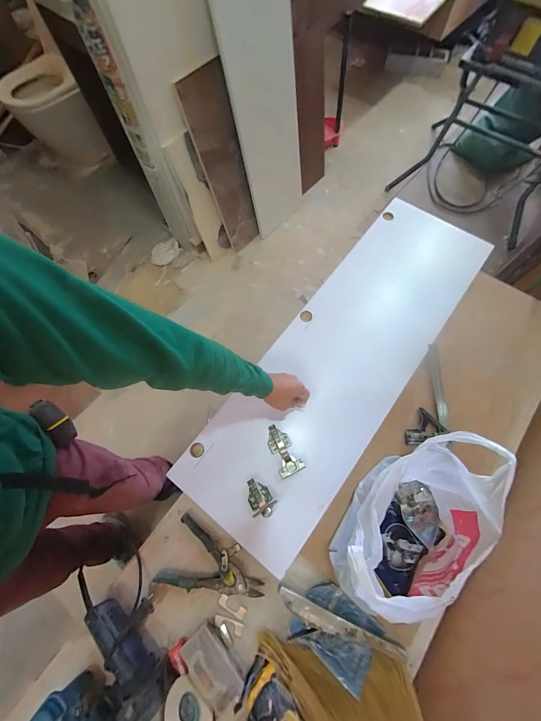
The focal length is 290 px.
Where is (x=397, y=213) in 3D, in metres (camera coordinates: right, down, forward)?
(0.412, -0.476, 0.935)

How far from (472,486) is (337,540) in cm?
28.9

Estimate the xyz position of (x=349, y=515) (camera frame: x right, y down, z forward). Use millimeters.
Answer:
(175, 343, 640)

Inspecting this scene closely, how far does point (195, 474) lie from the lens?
690 millimetres

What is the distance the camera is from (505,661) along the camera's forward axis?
511mm

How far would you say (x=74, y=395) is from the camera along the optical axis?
1.498 m

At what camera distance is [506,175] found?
1.713 m

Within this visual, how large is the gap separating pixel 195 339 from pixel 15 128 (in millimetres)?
2536

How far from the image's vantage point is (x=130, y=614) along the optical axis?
2.016 feet

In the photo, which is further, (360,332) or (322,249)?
(322,249)

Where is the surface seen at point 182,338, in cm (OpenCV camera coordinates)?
(-11.3, -2.8, 37.4)

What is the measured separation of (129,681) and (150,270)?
5.262ft

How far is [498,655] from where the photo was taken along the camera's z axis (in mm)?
525

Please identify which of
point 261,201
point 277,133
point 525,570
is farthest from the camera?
point 261,201

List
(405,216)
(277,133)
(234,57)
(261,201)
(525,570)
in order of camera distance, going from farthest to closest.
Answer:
(261,201) > (277,133) > (234,57) > (405,216) > (525,570)

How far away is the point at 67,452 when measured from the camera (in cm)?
51.5

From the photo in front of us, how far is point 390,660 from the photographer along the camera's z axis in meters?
0.575

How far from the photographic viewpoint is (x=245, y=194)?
4.907 ft

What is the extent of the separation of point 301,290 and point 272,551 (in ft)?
3.903

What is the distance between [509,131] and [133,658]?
2720 mm

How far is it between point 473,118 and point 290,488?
230.6cm

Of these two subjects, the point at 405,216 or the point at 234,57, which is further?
the point at 234,57
